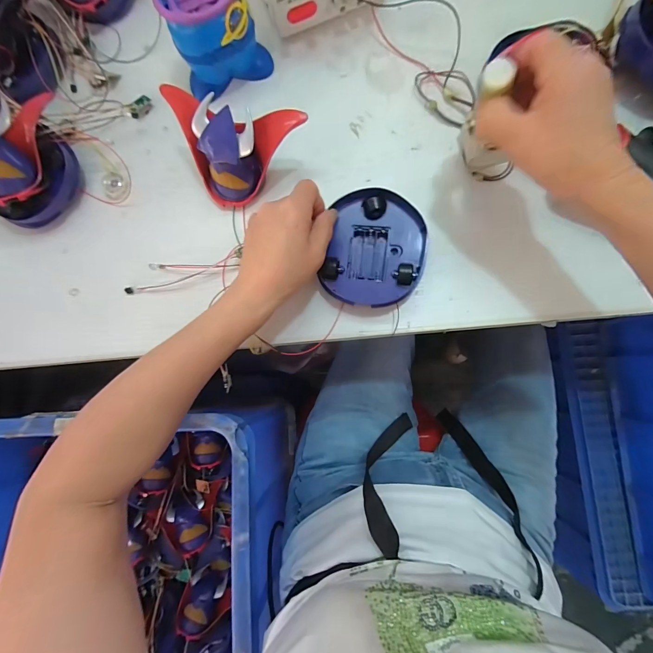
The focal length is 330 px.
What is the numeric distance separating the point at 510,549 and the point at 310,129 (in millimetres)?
483

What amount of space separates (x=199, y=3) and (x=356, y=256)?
286 millimetres

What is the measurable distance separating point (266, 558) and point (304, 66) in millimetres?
590

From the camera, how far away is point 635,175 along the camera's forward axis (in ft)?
0.672

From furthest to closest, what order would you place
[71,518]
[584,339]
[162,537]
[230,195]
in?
[584,339] → [162,537] → [230,195] → [71,518]

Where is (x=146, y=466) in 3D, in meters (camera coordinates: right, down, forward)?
(-0.140, 0.108, 0.255)

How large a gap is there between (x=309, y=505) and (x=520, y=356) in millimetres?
400

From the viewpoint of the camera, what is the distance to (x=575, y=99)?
0.208 meters

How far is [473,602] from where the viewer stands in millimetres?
222

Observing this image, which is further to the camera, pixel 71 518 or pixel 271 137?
pixel 271 137

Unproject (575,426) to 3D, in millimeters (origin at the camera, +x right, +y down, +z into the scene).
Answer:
(494, 198, 653)

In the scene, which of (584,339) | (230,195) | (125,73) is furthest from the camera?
(584,339)

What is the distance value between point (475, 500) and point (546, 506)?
17.3 cm

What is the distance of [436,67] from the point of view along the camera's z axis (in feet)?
1.167

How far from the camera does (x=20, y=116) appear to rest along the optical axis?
0.336 metres

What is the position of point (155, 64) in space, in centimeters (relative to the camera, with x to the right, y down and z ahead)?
(-19.9, -30.4, 38.3)

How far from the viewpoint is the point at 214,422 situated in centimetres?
34.4

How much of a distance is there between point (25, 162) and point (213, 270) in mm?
214

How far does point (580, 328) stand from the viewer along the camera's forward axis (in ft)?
2.209

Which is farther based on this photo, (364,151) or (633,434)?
(633,434)

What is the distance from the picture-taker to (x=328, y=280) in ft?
1.071

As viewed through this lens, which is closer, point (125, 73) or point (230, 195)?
point (230, 195)

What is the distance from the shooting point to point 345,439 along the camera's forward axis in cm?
44.7
